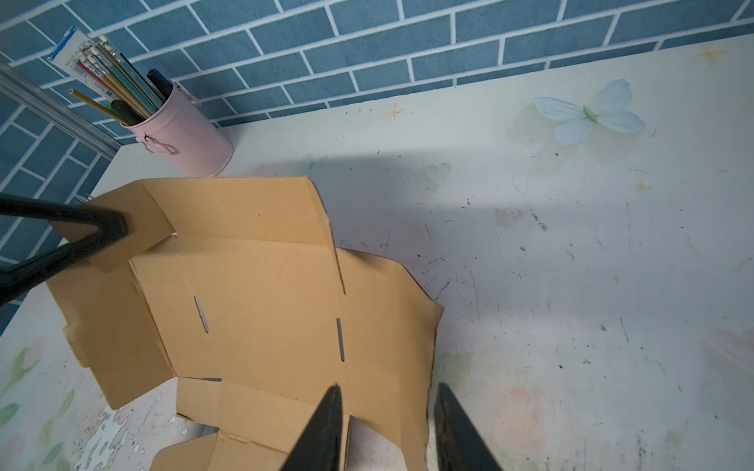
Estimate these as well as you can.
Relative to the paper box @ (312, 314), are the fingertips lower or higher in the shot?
lower
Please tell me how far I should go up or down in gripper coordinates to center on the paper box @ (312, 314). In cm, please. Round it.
down by 5
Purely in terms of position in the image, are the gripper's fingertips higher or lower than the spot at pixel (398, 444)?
higher
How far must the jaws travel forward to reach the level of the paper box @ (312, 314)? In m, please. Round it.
0.10
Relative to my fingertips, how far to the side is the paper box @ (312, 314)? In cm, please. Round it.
left by 5
